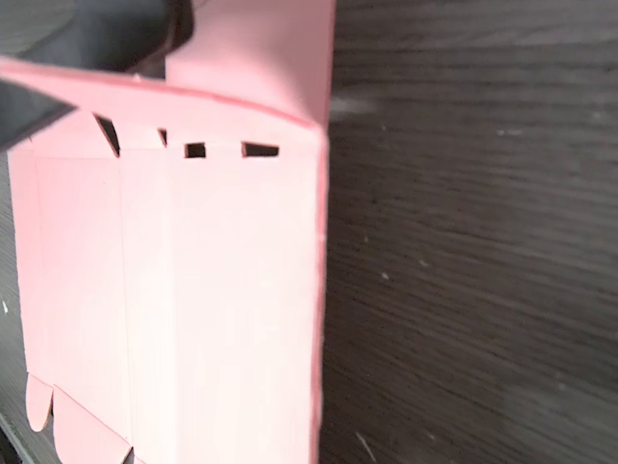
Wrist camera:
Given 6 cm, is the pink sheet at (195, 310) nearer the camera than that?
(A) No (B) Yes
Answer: A
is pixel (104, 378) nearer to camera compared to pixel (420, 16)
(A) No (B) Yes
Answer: A
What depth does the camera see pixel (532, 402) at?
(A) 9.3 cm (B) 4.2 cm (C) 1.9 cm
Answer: A
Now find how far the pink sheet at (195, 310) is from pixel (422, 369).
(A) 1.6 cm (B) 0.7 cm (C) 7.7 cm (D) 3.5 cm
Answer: C
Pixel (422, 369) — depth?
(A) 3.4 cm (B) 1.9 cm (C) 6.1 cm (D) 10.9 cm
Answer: D
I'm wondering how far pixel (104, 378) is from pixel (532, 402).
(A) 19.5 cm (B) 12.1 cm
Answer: A
